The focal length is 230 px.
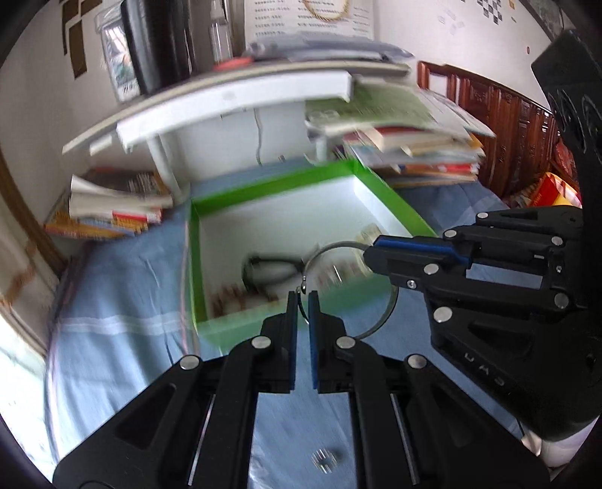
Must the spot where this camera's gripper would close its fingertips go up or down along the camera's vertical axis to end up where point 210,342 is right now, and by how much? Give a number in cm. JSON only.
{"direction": "down", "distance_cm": 6.7}

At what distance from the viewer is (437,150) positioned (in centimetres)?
33.1

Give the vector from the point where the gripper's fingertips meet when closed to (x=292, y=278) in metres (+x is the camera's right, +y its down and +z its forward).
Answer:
(-0.010, 0.017, 0.166)

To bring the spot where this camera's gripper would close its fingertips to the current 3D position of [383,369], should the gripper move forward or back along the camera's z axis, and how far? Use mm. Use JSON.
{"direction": "back", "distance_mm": 71}

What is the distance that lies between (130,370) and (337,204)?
410 millimetres

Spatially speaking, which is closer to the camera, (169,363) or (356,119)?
(169,363)

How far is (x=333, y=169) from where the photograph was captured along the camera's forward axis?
361 mm

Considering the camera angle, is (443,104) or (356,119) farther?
(443,104)

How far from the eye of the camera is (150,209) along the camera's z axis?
0.37 m

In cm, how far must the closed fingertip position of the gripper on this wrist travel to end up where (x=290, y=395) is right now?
14.4

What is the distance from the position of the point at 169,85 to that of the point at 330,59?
7.11 inches

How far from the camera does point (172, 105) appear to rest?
0.543ft

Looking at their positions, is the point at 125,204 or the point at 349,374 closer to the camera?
the point at 349,374

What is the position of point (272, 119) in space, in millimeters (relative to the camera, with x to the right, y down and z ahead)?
(-63, -273, 477)

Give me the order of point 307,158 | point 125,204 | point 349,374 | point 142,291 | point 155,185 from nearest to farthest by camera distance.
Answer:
1. point 349,374
2. point 142,291
3. point 125,204
4. point 155,185
5. point 307,158

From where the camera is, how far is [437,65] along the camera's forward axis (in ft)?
1.44

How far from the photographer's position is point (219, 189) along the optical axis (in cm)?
48.0

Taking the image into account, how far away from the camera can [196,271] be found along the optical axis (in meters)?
0.24

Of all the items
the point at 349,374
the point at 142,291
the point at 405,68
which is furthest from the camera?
the point at 142,291

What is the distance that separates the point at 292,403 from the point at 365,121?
13.56 inches

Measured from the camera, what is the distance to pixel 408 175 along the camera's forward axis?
0.40 meters

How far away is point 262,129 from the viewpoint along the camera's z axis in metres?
0.49

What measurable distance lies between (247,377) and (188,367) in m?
0.02

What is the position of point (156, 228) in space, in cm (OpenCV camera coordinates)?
(-27.1, -1.9, 37.6)

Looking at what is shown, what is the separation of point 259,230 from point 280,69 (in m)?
0.24

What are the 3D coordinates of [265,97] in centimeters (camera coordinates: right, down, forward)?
(-3.4, -13.6, 19.1)

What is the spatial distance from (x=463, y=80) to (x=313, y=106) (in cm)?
61.9
